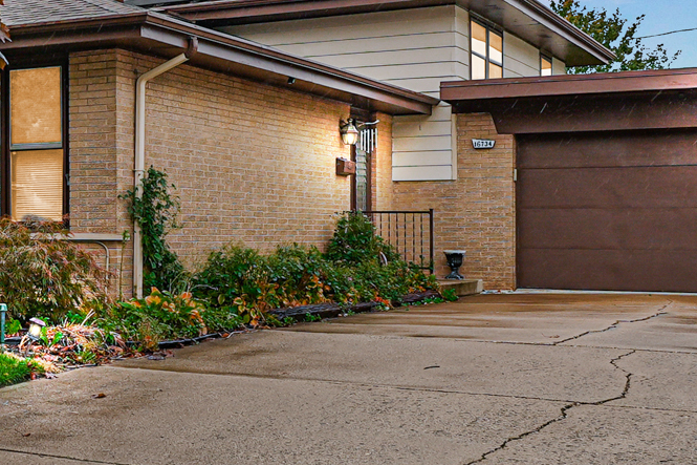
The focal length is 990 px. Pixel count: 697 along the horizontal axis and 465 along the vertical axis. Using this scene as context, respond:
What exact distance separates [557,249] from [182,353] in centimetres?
790

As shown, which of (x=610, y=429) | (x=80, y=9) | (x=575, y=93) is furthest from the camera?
(x=575, y=93)

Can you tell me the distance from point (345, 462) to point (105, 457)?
1235 millimetres

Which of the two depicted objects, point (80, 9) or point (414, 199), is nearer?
point (80, 9)

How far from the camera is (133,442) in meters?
5.52

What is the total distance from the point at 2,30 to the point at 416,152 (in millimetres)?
9794

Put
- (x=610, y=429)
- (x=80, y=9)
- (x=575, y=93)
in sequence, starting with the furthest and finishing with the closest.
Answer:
(x=575, y=93) → (x=80, y=9) → (x=610, y=429)

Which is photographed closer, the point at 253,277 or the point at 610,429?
the point at 610,429

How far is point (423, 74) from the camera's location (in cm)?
1531

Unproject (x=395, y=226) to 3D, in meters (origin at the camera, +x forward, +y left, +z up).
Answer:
(15.83, -0.76, 0.12)

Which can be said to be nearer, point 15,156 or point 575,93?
point 15,156

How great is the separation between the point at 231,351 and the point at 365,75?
795cm

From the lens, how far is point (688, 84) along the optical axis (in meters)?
13.6

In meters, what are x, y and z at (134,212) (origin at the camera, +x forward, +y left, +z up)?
(10.18, 2.19, 0.22)

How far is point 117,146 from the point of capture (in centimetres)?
1003

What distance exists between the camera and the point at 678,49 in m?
34.8

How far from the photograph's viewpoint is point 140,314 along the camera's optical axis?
9.34 metres

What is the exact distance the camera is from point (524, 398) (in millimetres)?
6642

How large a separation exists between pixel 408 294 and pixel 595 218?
3384 mm

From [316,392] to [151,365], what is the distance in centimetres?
184

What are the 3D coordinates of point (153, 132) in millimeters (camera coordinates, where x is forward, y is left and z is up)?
(10474, 2069, 1072)

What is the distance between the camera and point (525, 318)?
449 inches

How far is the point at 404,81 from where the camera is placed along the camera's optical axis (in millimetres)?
15446
